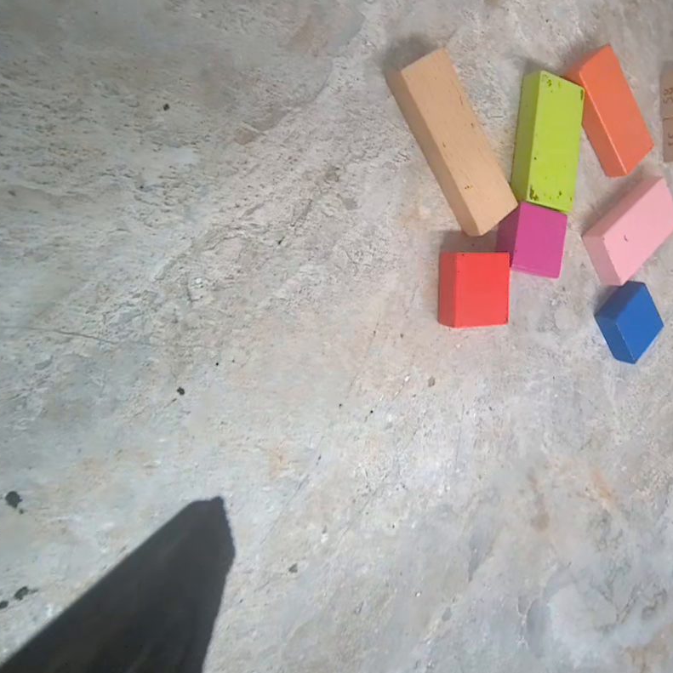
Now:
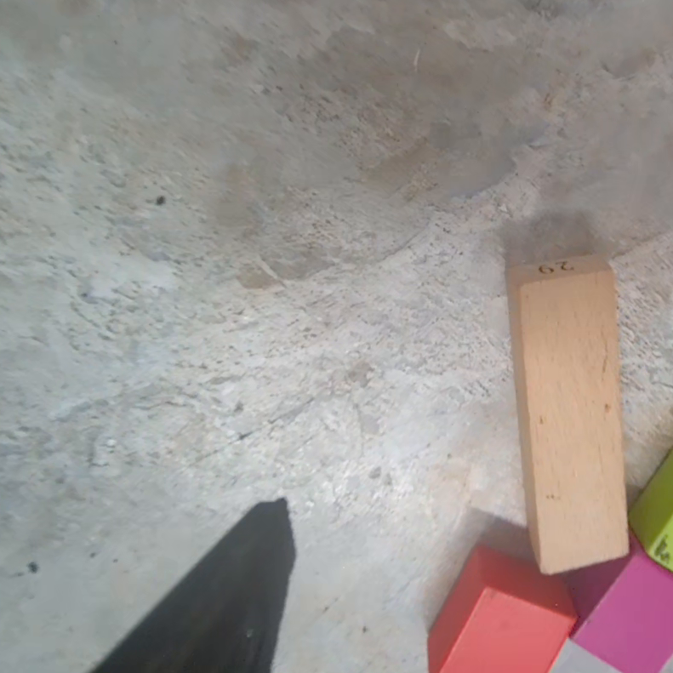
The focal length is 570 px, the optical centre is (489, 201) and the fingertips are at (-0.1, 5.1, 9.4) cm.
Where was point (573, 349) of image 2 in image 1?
[442, 98]
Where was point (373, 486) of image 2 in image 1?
[368, 241]
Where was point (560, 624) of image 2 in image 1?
[504, 258]
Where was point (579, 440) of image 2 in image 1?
[467, 148]
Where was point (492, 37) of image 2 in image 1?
out of view
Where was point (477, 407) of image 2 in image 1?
[405, 169]
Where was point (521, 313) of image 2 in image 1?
[408, 91]
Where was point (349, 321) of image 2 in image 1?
[312, 143]
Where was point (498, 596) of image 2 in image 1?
[465, 257]
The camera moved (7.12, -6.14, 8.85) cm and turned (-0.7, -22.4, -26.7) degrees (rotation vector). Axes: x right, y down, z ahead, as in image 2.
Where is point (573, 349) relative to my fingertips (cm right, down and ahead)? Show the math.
Same point in image 1: (442, 98)
Lens distortion: small, but non-square pixels can throw off triangulation
Depth ≈ 14.1 cm
Right of the camera ≈ 2.1 cm
Down from the camera ≈ 3.4 cm
Offset = (right, down, depth) − fingertips = (2.1, 3.4, 14.1) − (-0.1, 5.1, 9.4) = (2.2, -1.7, 4.7) cm
Between the fingers? no
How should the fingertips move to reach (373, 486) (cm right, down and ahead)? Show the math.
Same point in image 1: (368, 241)
Lens distortion: small
Corrected for the turn = (368, 241) rotated by (0.7, 22.4, 26.7) degrees = (582, 227)
Parallax in y = 227 − 486 = -259 px
Pixels from centre = 227 − 201 = 26 px
Depth = (focal length × move down − pixels from centre × move ahead) ÷ parallax = (570 × (-6.14) − 26 × 8.85) ÷ (-259) = (-3499.8 − 230.1) ÷ (-259) = -3729.9 ÷ (-259) = 14.4 cm
Right of the camera ≈ -2.9 cm
Down from the camera ≈ 6.7 cm
Offset = (right, down, depth) − fingertips = (-2.9, 6.7, 14.4) − (-0.1, 5.1, 9.4) = (-2.8, 1.6, 5.0) cm
Between the fingers? no
